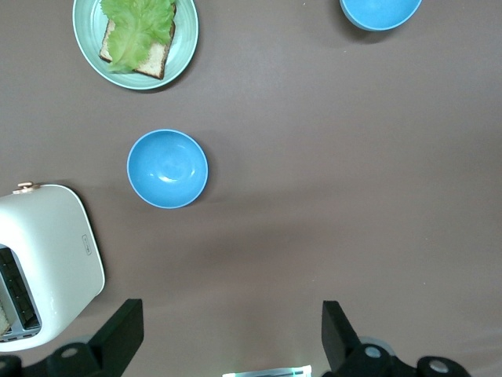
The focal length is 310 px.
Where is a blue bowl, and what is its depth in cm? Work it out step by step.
Position in the image: (168, 169)
Endpoints: (127, 169), (208, 169)
Apparent span = 208 - 127 = 81 px
True span ≈ 13.5 cm
Distance = focal length * true span / apparent span = 310 * 13.5 / 81 = 51.7 cm
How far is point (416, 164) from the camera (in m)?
0.575
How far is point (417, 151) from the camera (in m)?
0.570
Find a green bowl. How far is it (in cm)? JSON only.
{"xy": [89, 19], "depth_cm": 49.6}
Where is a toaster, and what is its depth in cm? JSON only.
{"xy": [51, 266], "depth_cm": 44.0}
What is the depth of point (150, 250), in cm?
59.3
